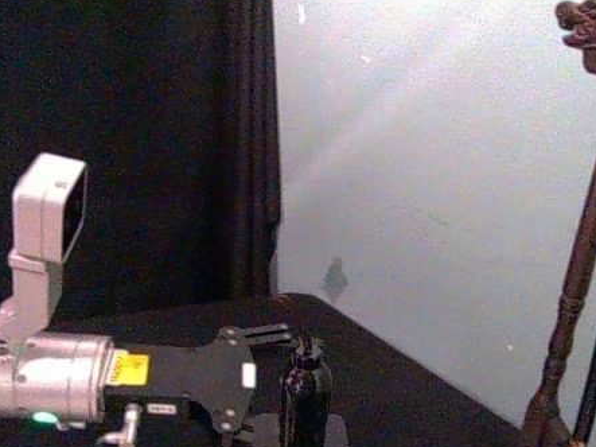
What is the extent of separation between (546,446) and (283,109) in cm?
73.7

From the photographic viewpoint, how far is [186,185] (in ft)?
3.111

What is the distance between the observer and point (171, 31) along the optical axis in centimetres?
89.1

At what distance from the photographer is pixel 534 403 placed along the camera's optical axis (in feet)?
1.057

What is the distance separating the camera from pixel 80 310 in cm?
87.7

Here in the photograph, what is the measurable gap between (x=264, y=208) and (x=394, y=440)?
558 mm

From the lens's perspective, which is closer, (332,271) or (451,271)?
(451,271)

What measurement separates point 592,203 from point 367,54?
19.07 inches

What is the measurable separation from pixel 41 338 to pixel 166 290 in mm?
636

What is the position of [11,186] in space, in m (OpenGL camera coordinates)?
(-0.436, 0.057, -0.789)

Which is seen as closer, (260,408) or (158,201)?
(260,408)

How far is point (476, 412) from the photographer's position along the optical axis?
1.847ft

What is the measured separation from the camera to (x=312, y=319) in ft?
2.584

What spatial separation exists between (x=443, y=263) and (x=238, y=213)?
0.454 m

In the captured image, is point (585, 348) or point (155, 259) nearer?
point (585, 348)

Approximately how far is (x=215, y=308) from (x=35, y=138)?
38.0 centimetres

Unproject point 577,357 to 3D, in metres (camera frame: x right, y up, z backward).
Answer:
(0.251, -0.121, -0.477)

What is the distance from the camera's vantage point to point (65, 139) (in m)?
0.823

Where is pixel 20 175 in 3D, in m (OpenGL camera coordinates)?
(-0.423, 0.073, -0.794)

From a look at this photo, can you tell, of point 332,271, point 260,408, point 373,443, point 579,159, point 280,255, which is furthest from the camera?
point 280,255

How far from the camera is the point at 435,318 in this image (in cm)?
64.1

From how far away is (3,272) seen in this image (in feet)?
2.629

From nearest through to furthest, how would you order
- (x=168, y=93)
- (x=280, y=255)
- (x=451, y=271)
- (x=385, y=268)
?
1. (x=451, y=271)
2. (x=385, y=268)
3. (x=168, y=93)
4. (x=280, y=255)
